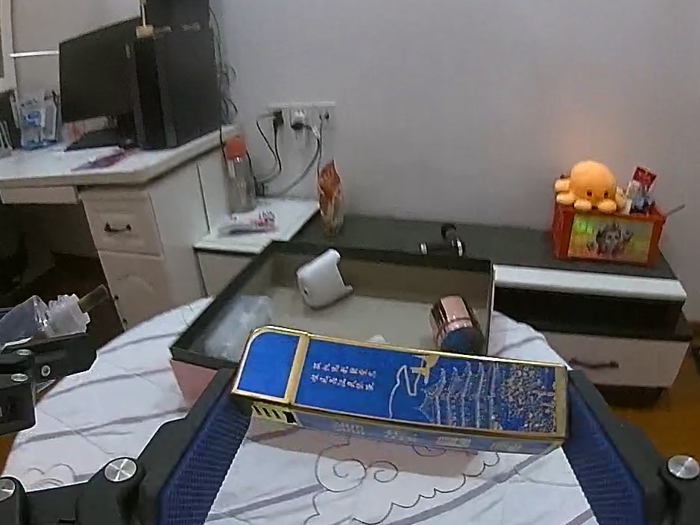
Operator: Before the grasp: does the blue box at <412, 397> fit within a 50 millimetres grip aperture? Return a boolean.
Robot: true
